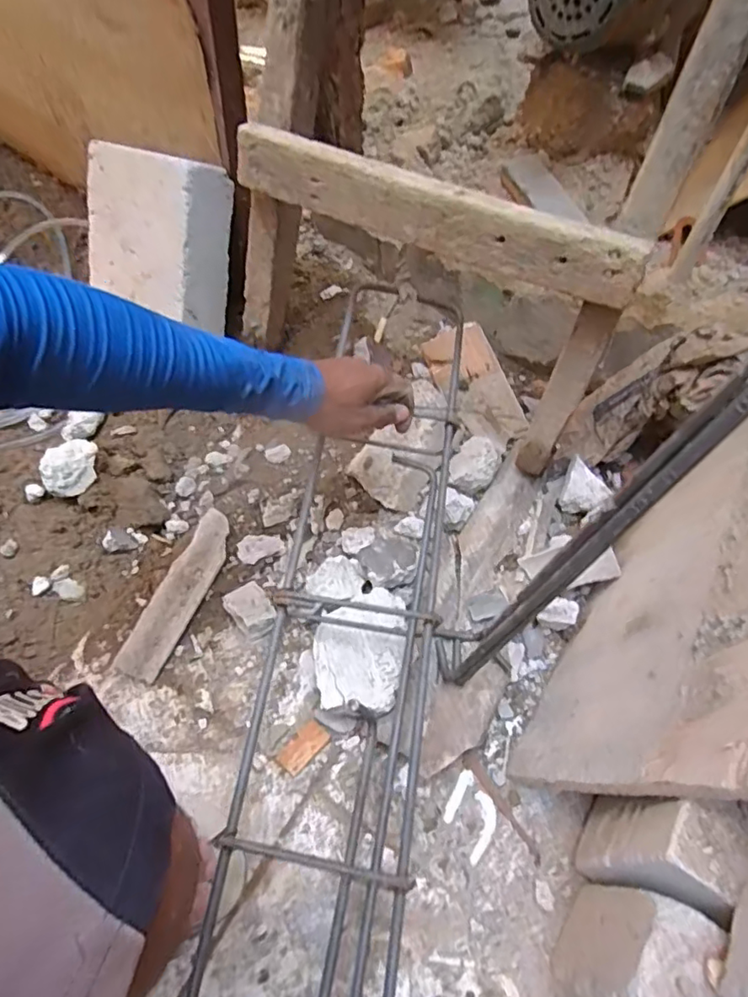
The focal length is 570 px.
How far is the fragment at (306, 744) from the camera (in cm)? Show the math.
Opposite edges: (323, 726), (282, 769)
Actual size ≈ 6.1 cm
Size in the image = √((323 − 282)² + (769 − 726)²) = 59 px
Depth = focal length × actual size / size in the image = 570 × 6.1 / 59 = 58.9 cm
